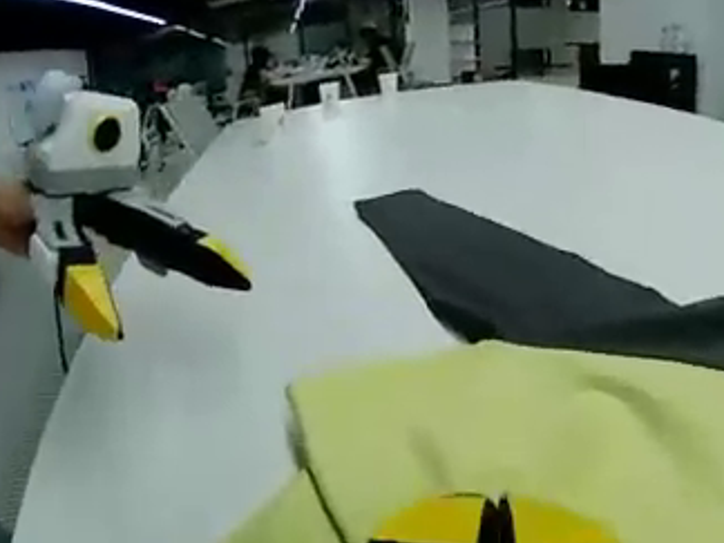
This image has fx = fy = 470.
Q: Measured from the camera, is the point at x=470, y=25 farther than the grey sleeve seen at x=528, y=287? (Y/N)
A: Y
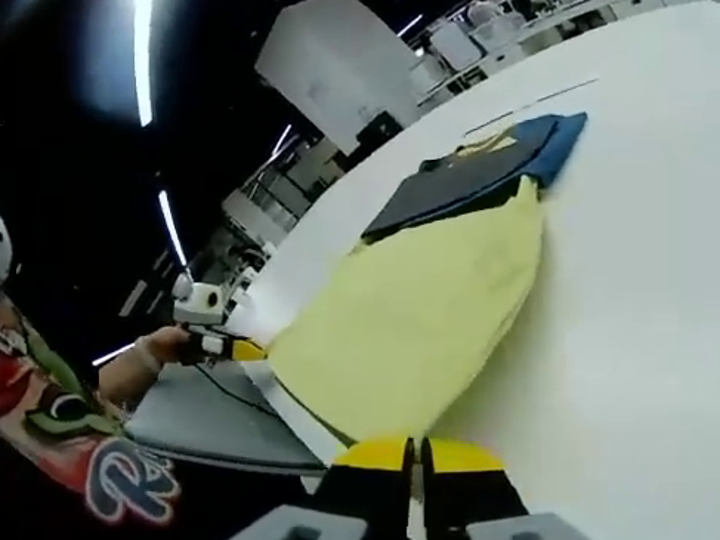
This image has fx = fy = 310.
Q: Measured from the camera, is the grey board seen at x=216, y=422 farther than the dark garment seen at x=476, y=178? (Y/N)
A: N
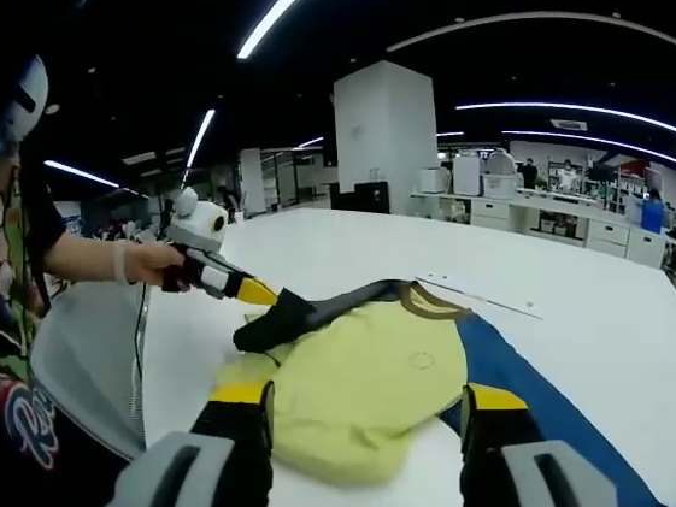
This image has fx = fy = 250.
Q: Measured from the camera, is the point at x=511, y=192 farther than the blue template seen at x=532, y=398? (Y/N)
A: Y
